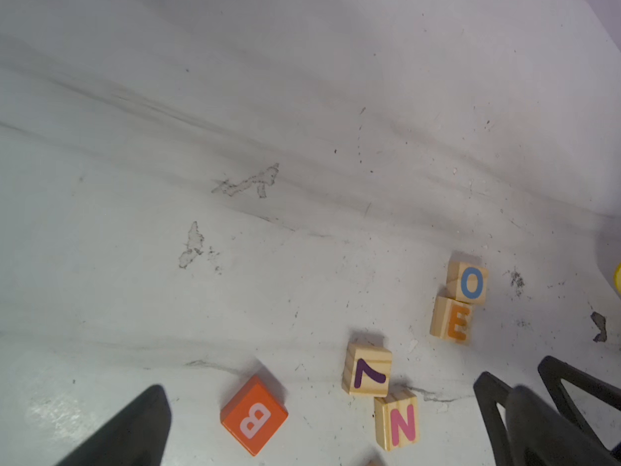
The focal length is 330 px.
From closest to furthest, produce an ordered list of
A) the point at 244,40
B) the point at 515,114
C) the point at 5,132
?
the point at 5,132 < the point at 244,40 < the point at 515,114

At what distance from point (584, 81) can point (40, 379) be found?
0.525 m

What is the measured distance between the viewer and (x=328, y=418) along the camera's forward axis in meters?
0.242

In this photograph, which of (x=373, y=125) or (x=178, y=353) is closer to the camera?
(x=178, y=353)

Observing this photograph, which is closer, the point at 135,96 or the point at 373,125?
the point at 135,96

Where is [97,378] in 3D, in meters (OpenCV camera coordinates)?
(-0.119, 0.077, 0.208)

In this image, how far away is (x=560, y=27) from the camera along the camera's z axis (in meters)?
0.332

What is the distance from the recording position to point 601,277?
1.077 ft

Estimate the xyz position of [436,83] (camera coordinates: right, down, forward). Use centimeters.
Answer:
(11.2, -12.4, 28.2)

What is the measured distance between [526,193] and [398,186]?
0.143 metres

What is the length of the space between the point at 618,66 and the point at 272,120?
1.389 feet

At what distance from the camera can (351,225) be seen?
0.254 metres

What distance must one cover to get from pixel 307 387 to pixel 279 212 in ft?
0.378

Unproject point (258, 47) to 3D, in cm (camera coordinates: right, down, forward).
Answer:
(-3.6, -12.6, 24.2)

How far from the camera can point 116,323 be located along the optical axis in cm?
21.1

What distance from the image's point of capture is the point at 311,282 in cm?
24.3

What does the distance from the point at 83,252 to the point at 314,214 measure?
0.141 m

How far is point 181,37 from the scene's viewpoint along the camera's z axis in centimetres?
22.7

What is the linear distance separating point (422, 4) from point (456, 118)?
10.0cm

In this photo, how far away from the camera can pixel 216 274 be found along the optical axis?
8.93 inches

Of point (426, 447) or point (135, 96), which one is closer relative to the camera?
point (135, 96)

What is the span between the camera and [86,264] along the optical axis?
20.9 centimetres

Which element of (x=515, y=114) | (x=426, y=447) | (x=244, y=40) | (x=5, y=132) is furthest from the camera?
(x=515, y=114)
